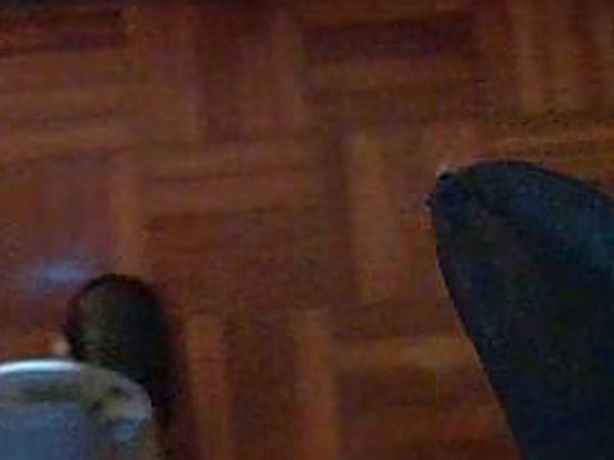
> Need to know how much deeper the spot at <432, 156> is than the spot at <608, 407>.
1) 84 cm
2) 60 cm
2) 60 cm
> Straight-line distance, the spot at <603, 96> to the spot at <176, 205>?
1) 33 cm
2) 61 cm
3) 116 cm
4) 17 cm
1) 33 cm
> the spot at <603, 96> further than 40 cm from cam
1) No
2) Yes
2) Yes
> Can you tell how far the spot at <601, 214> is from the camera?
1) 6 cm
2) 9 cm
2) 9 cm
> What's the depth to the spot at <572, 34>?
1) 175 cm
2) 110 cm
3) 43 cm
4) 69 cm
4) 69 cm
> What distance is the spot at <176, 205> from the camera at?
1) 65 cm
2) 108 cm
1) 65 cm
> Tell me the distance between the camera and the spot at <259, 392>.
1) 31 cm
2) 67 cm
2) 67 cm
